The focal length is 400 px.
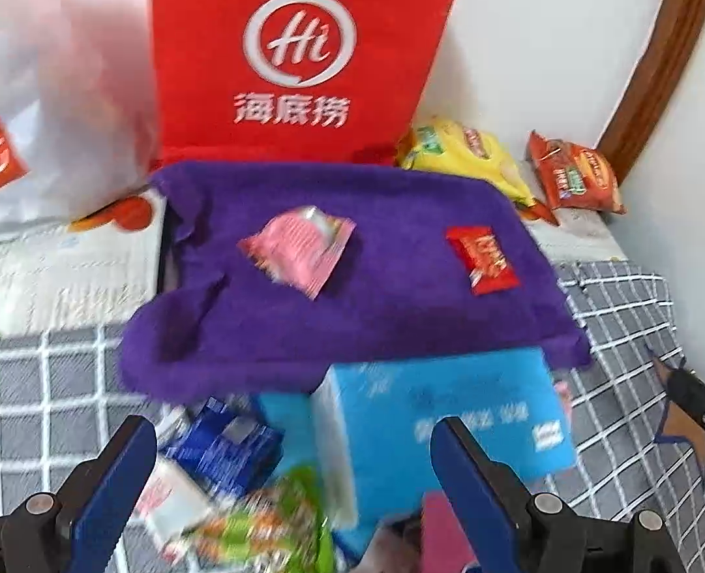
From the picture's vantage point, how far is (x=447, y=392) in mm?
215

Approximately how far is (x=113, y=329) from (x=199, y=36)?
0.223 meters

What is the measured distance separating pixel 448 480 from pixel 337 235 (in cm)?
21.3

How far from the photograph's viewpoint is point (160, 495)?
0.576ft

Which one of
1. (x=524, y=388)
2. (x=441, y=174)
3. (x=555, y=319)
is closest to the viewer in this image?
(x=524, y=388)

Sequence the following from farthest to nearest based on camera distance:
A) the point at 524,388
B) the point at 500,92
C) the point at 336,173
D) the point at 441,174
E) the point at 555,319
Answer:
the point at 500,92, the point at 441,174, the point at 336,173, the point at 555,319, the point at 524,388

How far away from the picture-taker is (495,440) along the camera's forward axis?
20.5 centimetres

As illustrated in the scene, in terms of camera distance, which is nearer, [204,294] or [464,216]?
[204,294]

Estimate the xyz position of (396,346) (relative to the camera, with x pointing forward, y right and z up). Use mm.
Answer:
(293, 33, -44)

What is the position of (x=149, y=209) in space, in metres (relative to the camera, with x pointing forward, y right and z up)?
(0.328, -0.182, 0.073)

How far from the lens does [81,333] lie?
0.745ft

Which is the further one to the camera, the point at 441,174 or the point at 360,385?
the point at 441,174

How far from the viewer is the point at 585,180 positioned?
0.514 metres

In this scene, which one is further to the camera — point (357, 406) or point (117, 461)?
point (357, 406)

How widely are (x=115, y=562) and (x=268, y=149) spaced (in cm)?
33.9

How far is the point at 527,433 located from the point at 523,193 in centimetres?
33.3

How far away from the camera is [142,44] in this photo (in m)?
0.307

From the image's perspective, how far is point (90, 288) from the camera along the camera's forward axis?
0.857 ft

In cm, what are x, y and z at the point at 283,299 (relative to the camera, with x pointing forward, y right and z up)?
(29.4, -5.1, -1.0)

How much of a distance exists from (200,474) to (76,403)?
101 millimetres

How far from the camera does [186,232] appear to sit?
0.288 metres

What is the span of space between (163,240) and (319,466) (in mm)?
191

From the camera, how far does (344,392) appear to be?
20.4 centimetres
